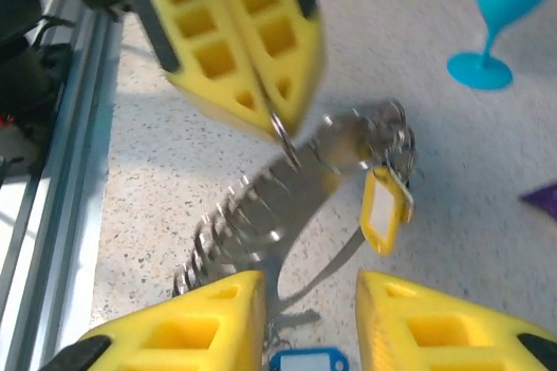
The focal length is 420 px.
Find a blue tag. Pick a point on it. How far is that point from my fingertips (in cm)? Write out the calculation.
Where the fingertips would meet: at (311, 292), depth ≈ 9.3 cm
Blue tag: at (303, 369), depth ≈ 25.3 cm
Ahead = object depth - fingertip depth = 25.3 - 9.3 = 16.0 cm
Right of the fingertips ≈ -0.2 cm
Down from the fingertips ≈ 10.7 cm
Straight-line distance = √(ahead² + right² + down²) = √(16.0² + (-0.2)² + 10.7²) = 19.2 cm
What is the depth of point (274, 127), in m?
0.12
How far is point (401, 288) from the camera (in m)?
0.08
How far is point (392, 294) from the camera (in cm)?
8.0
